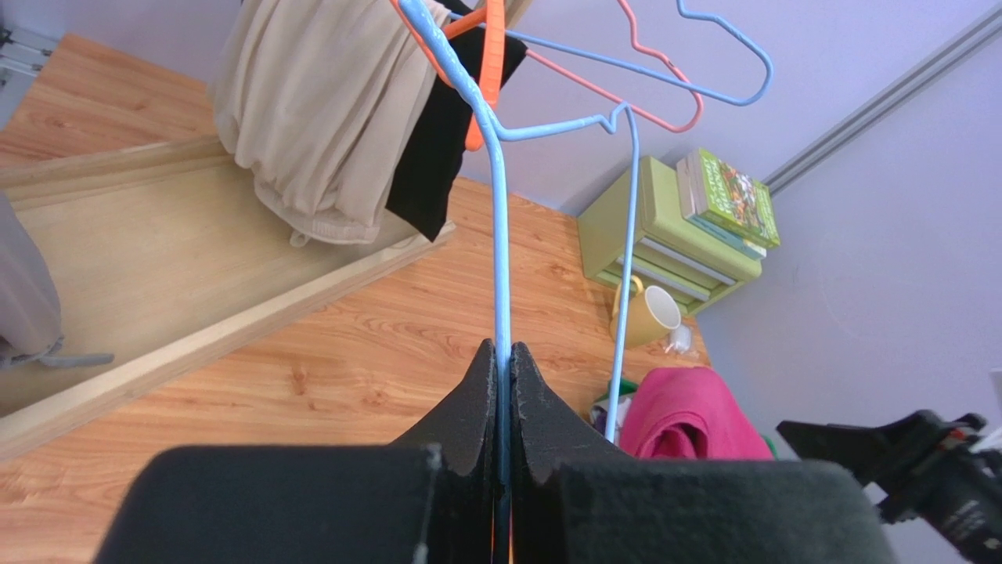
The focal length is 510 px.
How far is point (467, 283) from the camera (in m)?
0.78
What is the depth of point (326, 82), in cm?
43.9
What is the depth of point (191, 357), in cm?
47.4
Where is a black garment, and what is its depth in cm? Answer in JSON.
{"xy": [429, 163], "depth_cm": 50.2}
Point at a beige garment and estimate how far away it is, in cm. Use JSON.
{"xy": [325, 75], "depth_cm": 43.6}
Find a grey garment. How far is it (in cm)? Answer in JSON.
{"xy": [19, 291], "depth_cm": 27.5}
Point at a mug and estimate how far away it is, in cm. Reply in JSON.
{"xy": [655, 316], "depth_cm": 85.8}
